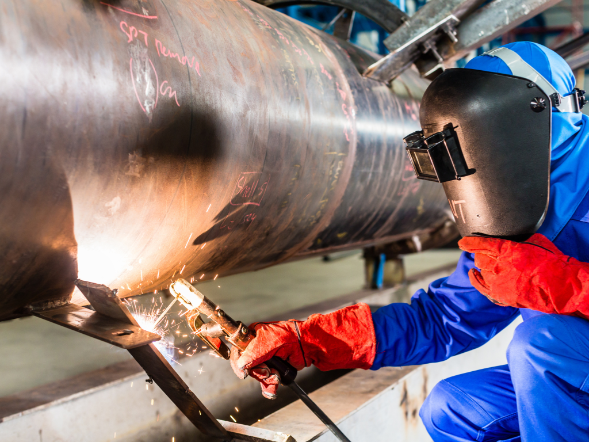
Input: Edge to edge, how wide is the black welding mask in centimetres? A rough figure will do. Spell it out.
Output: Twenty-four centimetres.
Input: Work out how far the orange welding glove at <309, 345> is from the metal support beam at <98, 326>. (Unit: centimetres) A rough figure will do. Spell it out.
Output: Thirty-seven centimetres.
Input: Find the depth of the orange welding glove at <309, 345>. (Unit: centimetres) A rough figure will do. Spell it out.
Output: One hundred twenty-nine centimetres.
